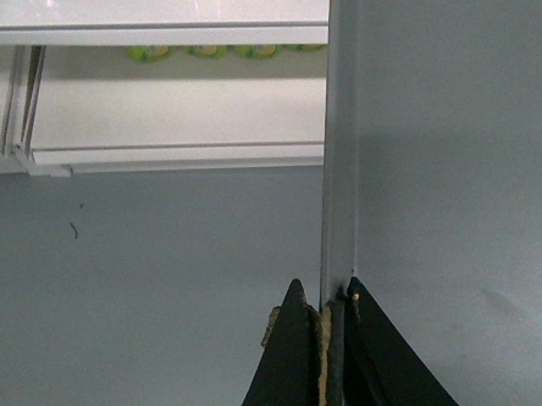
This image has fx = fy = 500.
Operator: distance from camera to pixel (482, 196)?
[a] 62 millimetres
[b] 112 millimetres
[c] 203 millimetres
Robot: b
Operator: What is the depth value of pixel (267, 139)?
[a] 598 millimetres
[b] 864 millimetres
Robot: b
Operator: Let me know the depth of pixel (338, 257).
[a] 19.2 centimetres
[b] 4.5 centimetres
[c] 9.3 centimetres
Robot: c
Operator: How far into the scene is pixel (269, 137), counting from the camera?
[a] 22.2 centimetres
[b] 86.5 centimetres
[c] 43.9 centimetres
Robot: b
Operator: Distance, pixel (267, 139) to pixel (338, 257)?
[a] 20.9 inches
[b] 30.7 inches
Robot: b
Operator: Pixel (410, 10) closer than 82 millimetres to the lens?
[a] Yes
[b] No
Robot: b
